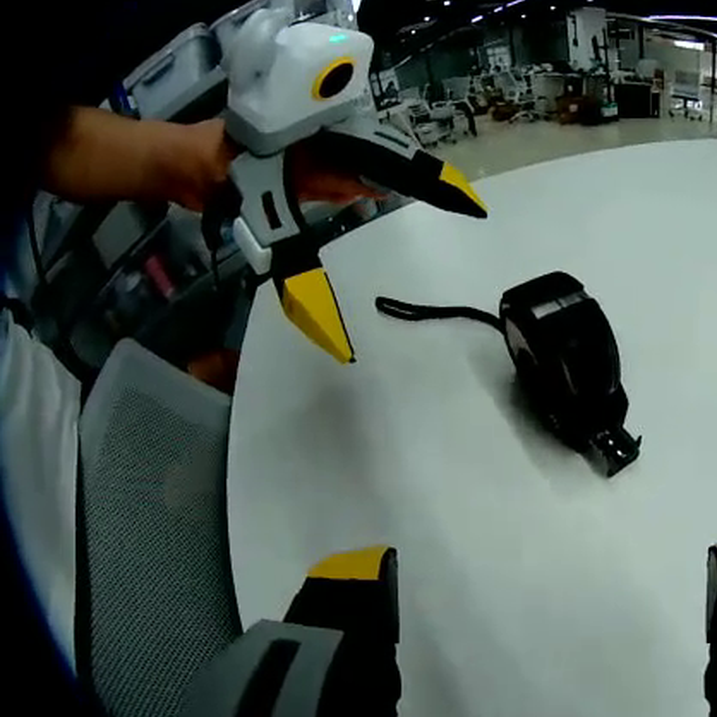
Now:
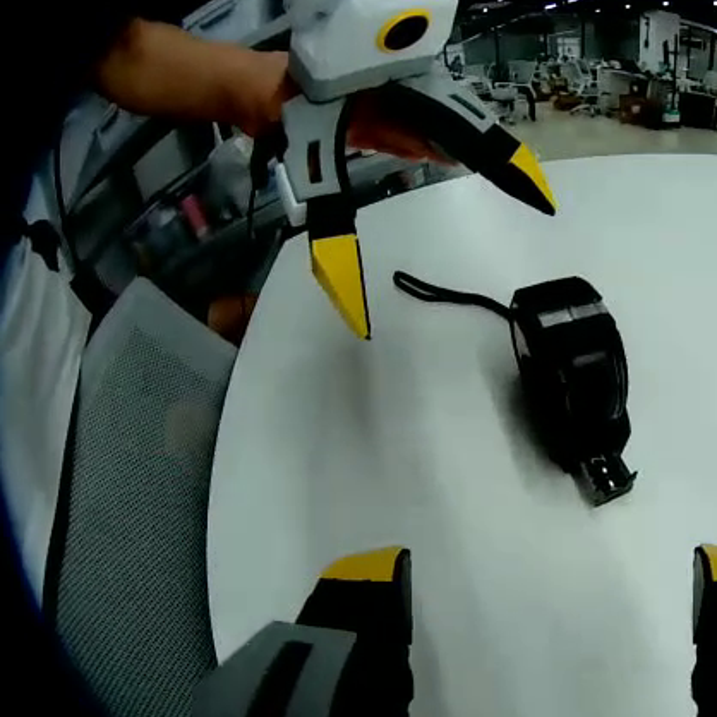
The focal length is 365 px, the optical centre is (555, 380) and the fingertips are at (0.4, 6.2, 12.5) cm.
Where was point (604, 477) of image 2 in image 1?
[612, 448]
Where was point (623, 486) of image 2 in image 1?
[631, 453]
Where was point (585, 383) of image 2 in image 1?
[583, 361]
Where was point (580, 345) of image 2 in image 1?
[573, 330]
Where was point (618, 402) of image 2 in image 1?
[613, 377]
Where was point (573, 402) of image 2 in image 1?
[576, 382]
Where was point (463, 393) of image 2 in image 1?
[462, 399]
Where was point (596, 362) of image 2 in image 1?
[586, 343]
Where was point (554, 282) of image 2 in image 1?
[539, 278]
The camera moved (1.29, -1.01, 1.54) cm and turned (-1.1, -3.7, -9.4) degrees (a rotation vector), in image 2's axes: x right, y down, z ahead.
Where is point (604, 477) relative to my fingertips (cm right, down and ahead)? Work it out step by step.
In image 1: (612, 448)
Lens distortion: small
Without the rotation = (612, 448) rotated by (1.1, 3.7, 9.4) degrees = (625, 452)
Disparity in y = 452 − 477 = -25 px
Pixels from centre = 452 − 380 = 72 px
Depth = (focal length × move down − pixels from centre × move ahead) / disparity = (365 × (-1.01) − 72 × 1.54) / (-25) = (-368.65 − 110.88) / (-25) = -479.53 / (-25) = 19.2 cm
Right of the camera ≈ 2.7 cm
Down from the camera ≈ 5.3 cm
Offset = (right, down, depth) − fingertips = (2.7, 5.3, 19.2) − (0.4, 6.2, 12.5) = (2.3, -0.9, 6.7) cm
Is that point where the fingertips would close? no
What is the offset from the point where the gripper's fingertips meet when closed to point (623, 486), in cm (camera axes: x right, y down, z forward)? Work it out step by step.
In image 1: (631, 453)
Lens distortion: small
Without the rotation = (631, 453) rotated by (1.1, 3.7, 9.4) degrees = (643, 460)
Disparity in y = 460 − 486 = -26 px
Pixels from centre = 460 − 380 = 80 px
Depth = (focal length × move down − pixels from centre × move ahead) / disparity = (365 × (-1.01) − 80 × 1.54) / (-26) = (-368.65 − 123.2) / (-26) = -491.85 / (-26) = 18.9 cm
Right of the camera ≈ 3.7 cm
Down from the camera ≈ 5.7 cm
Offset = (right, down, depth) − fingertips = (3.7, 5.7, 18.9) − (0.4, 6.2, 12.5) = (3.3, -0.5, 6.4) cm
Is that point where the fingertips would close? no
